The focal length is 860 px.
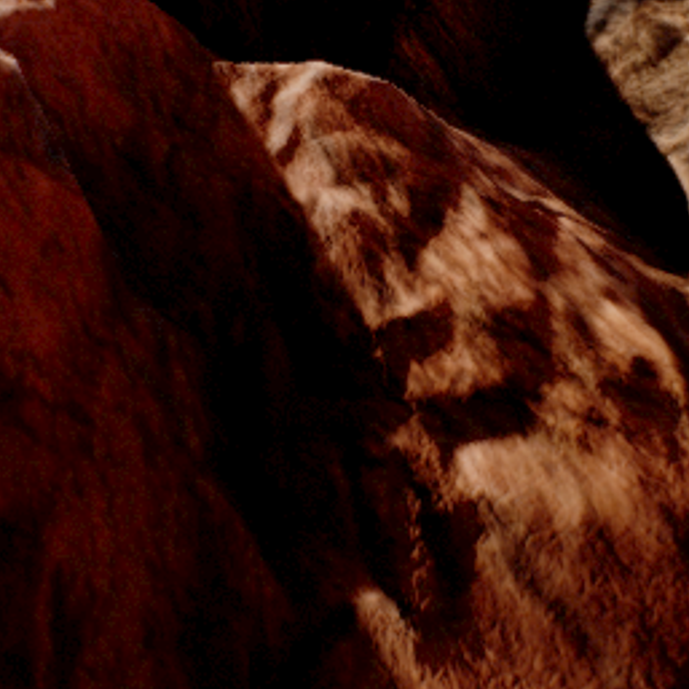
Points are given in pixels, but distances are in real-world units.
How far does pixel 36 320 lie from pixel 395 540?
9.24ft

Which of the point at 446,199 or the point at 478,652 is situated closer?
the point at 478,652

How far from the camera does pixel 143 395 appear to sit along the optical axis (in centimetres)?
627

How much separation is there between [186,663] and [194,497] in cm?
101

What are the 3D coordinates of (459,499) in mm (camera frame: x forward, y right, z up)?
(6422, 836, -1045)

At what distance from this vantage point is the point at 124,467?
5.88m

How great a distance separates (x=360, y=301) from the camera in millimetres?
7572

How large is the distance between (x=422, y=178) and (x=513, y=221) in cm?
103

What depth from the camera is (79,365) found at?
5.88 metres

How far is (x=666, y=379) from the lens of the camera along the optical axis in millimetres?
7246

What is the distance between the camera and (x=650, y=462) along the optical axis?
6586 mm

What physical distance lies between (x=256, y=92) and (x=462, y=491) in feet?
16.4

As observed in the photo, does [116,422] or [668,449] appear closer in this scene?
[116,422]

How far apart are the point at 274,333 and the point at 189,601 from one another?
8.37 ft

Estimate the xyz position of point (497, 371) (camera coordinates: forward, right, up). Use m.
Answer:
(7.01, 1.24, -0.17)

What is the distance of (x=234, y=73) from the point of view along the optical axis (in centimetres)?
938

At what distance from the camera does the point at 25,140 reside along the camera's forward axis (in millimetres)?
6140

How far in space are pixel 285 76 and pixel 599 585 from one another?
6.10 metres

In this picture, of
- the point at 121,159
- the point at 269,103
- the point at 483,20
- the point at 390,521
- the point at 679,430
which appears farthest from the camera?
the point at 483,20

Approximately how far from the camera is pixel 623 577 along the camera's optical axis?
6.03 metres

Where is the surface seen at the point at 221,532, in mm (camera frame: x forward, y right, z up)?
(6024, -788, -1158)

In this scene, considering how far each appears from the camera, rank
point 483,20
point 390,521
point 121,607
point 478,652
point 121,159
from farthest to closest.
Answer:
1. point 483,20
2. point 121,159
3. point 390,521
4. point 478,652
5. point 121,607
